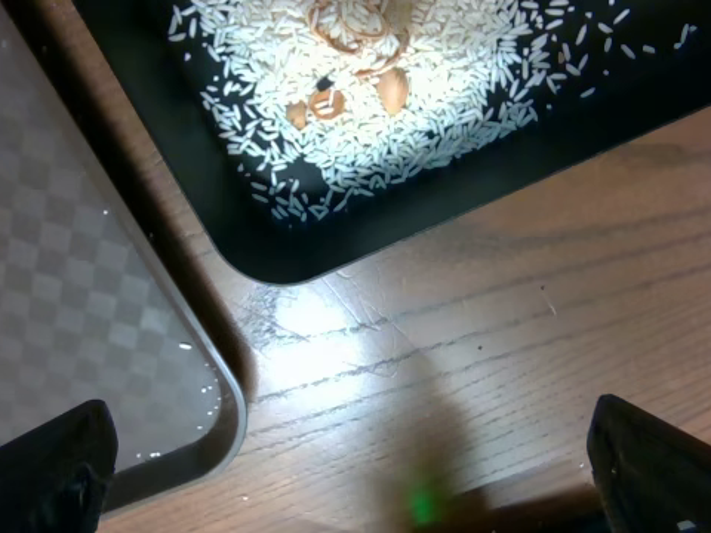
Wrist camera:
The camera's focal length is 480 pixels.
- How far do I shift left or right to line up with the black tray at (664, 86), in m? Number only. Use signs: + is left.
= -0.120
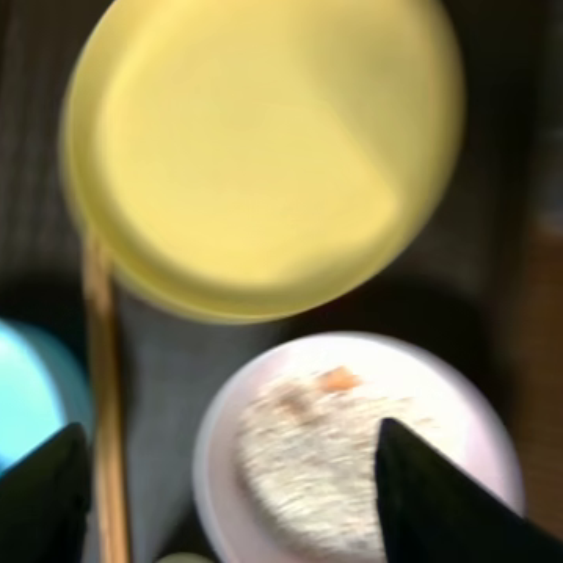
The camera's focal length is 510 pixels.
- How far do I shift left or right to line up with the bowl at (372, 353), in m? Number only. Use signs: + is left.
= -0.066
